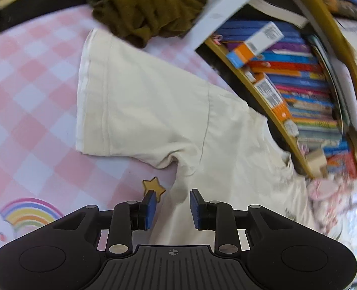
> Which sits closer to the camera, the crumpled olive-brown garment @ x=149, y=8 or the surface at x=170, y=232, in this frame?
the surface at x=170, y=232
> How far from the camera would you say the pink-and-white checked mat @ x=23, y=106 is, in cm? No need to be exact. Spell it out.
twelve centimetres
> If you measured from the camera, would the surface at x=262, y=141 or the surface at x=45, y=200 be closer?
the surface at x=45, y=200
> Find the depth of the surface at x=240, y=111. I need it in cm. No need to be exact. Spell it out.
thirty-eight centimetres
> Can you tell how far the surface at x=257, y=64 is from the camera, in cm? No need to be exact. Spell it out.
forty-four centimetres
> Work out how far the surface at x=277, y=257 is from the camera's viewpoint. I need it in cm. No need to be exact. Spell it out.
five centimetres
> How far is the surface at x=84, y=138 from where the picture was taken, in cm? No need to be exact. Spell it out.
fifteen centimetres
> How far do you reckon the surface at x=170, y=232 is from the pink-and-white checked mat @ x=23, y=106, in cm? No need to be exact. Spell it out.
seventeen centimetres
